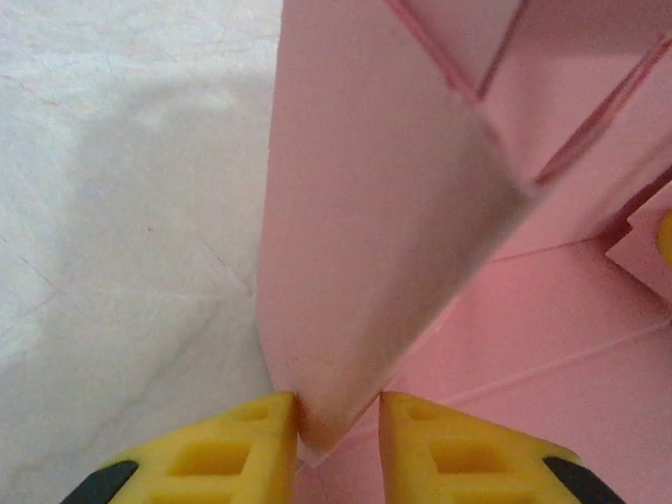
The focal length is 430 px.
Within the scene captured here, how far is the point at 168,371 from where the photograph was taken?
0.117m

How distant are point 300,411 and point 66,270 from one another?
8.1cm

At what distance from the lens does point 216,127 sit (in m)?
0.159

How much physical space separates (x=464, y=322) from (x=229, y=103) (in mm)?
119

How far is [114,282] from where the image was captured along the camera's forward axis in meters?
0.125

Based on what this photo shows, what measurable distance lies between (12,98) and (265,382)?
13.0cm

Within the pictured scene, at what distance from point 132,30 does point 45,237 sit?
9.7cm

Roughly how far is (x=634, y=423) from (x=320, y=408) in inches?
5.09

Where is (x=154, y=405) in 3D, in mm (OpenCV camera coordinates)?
(-48, 40, 112)

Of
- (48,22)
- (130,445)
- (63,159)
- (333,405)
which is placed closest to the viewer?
(333,405)

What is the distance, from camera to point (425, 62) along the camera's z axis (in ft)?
0.136

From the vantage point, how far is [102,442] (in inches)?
4.16

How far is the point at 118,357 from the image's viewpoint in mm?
116

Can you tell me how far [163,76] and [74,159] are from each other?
0.049 metres

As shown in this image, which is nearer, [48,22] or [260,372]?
[260,372]

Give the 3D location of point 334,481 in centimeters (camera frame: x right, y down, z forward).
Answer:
(0.0, 6.1, 11.5)

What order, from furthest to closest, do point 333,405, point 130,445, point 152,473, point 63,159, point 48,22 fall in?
point 48,22 > point 63,159 > point 130,445 > point 333,405 > point 152,473

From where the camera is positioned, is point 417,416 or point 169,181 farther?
point 169,181

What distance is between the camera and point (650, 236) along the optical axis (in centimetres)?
15.5

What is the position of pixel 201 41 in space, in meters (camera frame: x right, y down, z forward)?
(-0.056, -0.088, 0.179)

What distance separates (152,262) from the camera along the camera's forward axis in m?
0.130

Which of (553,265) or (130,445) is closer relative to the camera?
(130,445)

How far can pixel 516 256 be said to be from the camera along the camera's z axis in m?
0.173
